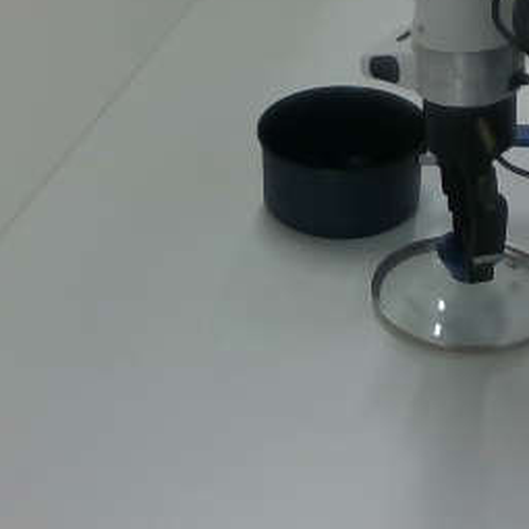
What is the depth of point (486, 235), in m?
1.030
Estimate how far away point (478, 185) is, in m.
1.028
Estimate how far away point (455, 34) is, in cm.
95.5
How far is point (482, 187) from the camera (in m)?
1.026
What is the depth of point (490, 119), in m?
0.999
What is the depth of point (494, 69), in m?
0.968
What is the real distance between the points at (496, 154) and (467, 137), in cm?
3.1
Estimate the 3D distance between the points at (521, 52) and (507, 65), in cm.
2.0
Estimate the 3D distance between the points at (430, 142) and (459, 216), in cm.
7.1
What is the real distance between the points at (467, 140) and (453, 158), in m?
0.022
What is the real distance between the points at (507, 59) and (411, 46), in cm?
7.6
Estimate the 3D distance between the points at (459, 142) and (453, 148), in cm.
0.8
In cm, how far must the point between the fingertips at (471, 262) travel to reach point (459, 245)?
2.7
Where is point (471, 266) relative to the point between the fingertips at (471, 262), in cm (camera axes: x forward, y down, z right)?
-3.8, 0.4, -0.9
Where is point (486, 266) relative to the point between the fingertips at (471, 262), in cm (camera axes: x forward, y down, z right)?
-4.6, 0.4, 0.2
